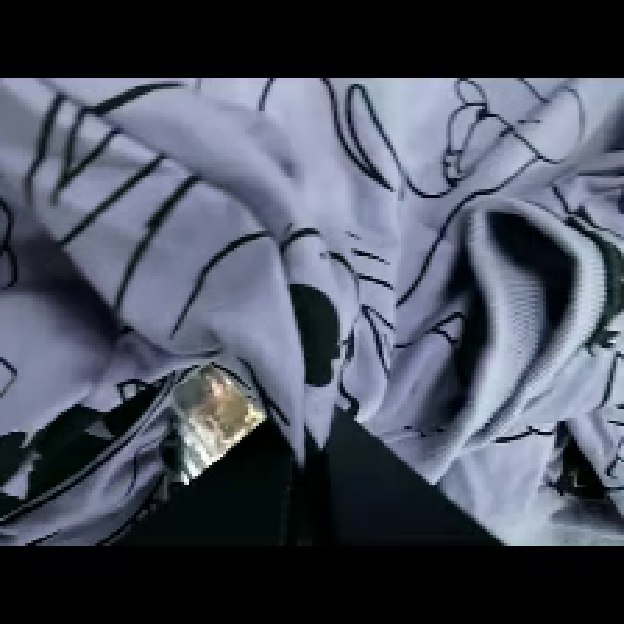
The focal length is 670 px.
- which one is more distant point <547, 508> or point <51, 488>
= point <547, 508>
- What is the distance between the camera and point <48, 469> in centimeters? Digits only.
= 22.4
- Depth reading at point <575, 472> in centimeters? Digits only.
= 34.4
- Please tell me the depth of point <583, 472> as seen from the camera. I need it in centimeters. Digits only.
= 34.6
- Depth to point <578, 474>, please. I need it in centimeters. Digits only.
= 34.5
